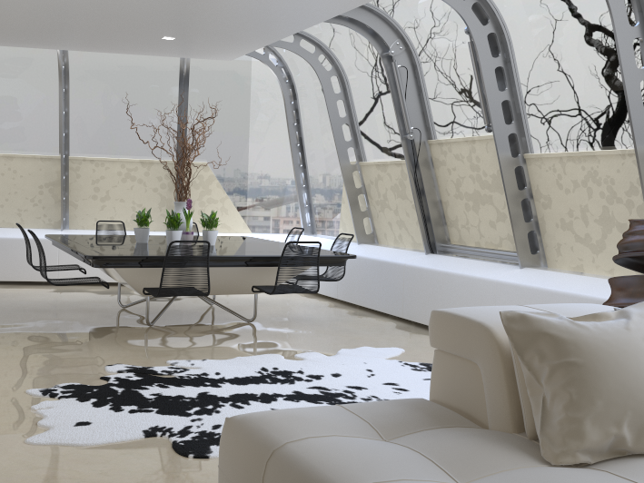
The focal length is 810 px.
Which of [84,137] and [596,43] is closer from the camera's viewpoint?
[596,43]

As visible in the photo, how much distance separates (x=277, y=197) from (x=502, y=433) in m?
8.85

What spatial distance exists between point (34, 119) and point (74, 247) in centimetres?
396

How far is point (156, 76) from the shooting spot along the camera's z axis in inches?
420

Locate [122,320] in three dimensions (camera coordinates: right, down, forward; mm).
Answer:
(-1996, 781, 8088)

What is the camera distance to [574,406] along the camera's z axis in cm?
267

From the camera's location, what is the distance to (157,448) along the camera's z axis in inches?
163

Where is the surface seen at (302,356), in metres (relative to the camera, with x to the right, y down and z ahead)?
(-0.15, 0.92, 6.54)

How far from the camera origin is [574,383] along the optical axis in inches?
106

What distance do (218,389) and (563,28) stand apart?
3817 mm

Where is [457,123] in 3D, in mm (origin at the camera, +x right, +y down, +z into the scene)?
(1337, -1163, 7913)

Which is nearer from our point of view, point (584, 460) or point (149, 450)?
point (584, 460)

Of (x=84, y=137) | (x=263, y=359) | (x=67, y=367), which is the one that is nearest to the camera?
(x=67, y=367)

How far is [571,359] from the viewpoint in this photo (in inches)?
108

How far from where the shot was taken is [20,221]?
11.0m

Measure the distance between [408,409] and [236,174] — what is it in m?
8.49

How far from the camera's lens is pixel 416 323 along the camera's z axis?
850 cm

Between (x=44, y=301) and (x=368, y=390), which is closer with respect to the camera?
(x=368, y=390)

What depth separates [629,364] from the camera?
272cm

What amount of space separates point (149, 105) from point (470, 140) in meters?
4.98

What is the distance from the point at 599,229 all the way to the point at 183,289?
3502 mm

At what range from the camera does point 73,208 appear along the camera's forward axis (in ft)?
36.2

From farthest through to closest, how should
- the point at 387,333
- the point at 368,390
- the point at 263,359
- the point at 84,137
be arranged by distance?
1. the point at 84,137
2. the point at 387,333
3. the point at 263,359
4. the point at 368,390
